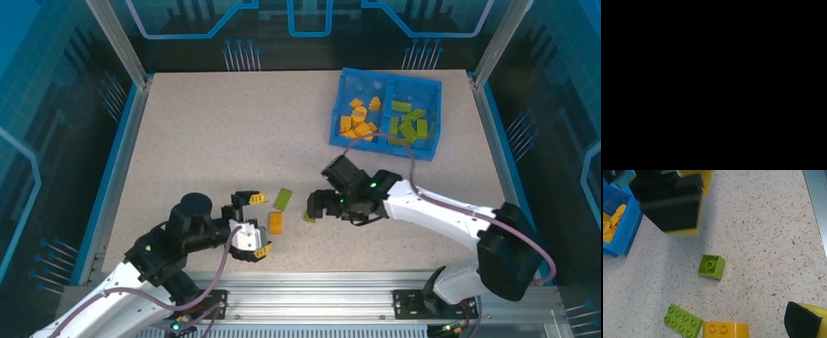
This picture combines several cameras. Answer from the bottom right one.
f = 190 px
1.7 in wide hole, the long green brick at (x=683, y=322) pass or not yes
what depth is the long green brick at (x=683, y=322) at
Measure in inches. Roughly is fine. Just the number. 11
